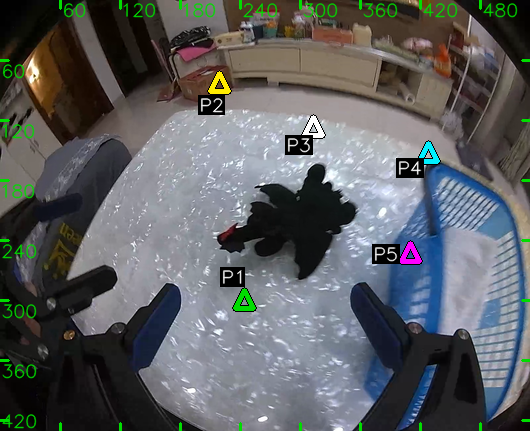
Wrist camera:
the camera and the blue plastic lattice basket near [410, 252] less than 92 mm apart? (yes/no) no
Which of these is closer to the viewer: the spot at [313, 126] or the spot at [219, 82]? The closer one is the spot at [313, 126].
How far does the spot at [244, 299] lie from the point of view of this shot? 229 mm or so.
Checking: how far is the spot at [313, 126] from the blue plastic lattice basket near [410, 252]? Best guess: 305 mm.
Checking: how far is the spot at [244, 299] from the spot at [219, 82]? 1630 mm
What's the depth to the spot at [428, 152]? Depth: 316 mm.
